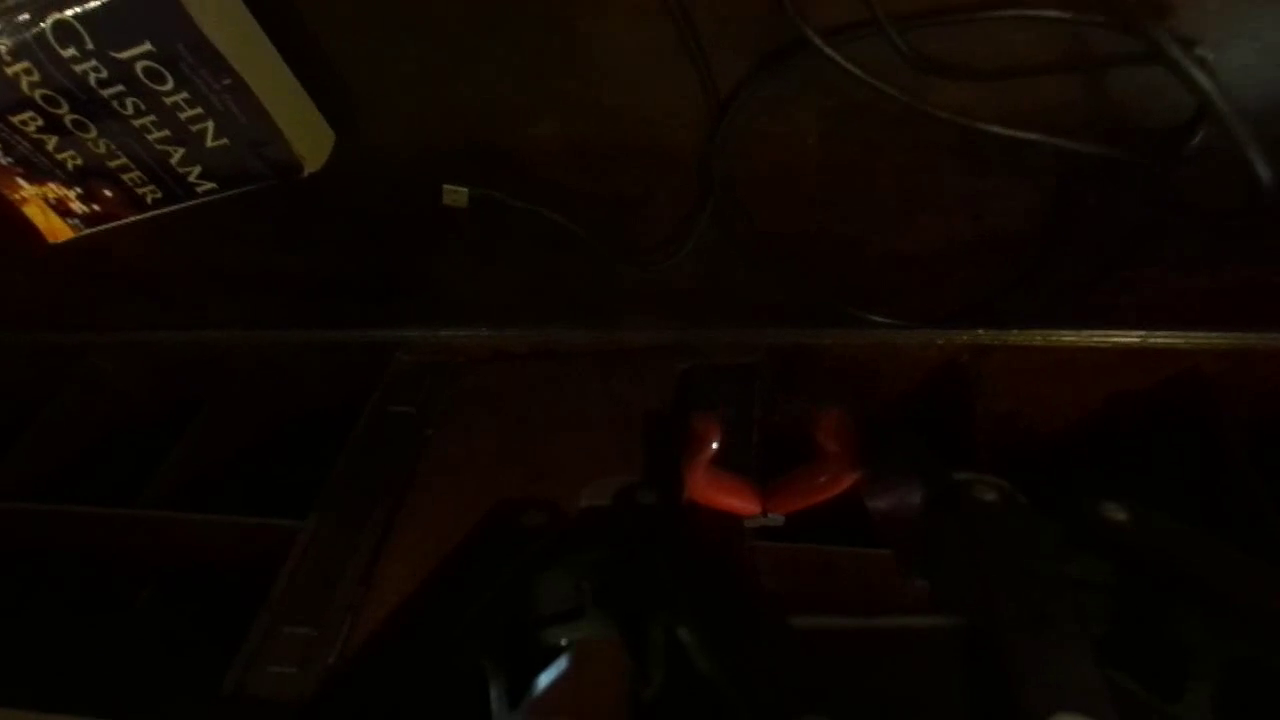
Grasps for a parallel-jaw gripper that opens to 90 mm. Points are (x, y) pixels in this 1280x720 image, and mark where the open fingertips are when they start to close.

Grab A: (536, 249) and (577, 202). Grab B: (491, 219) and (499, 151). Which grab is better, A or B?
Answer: B

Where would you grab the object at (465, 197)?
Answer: [[485, 212], [499, 160]]

